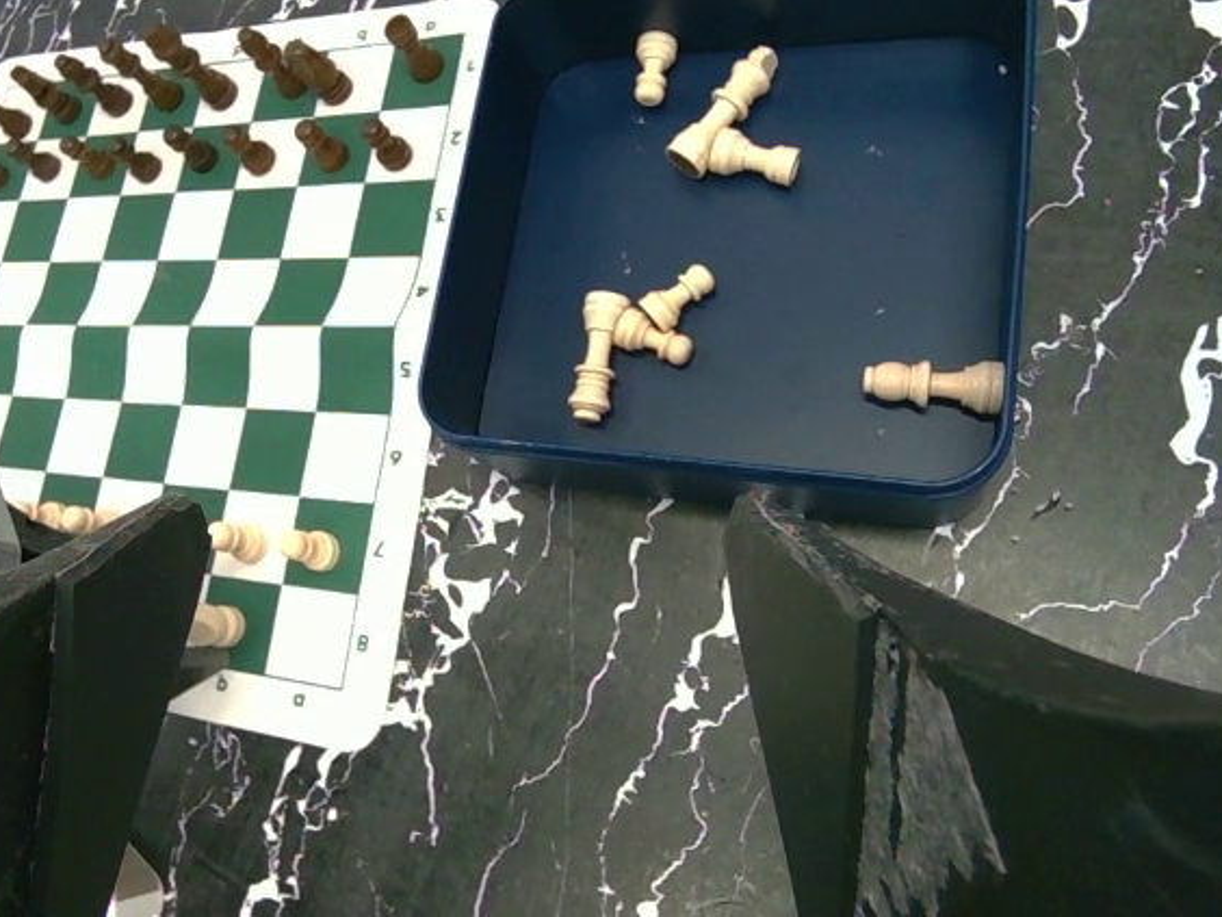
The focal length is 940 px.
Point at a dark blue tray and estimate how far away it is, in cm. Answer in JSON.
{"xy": [867, 261], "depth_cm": 33.5}
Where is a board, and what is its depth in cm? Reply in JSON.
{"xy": [165, 330], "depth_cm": 44.4}
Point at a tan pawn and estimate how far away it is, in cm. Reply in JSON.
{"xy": [900, 380], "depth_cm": 30.7}
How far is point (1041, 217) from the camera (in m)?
0.320
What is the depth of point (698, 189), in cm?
36.7
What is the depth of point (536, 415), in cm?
36.6
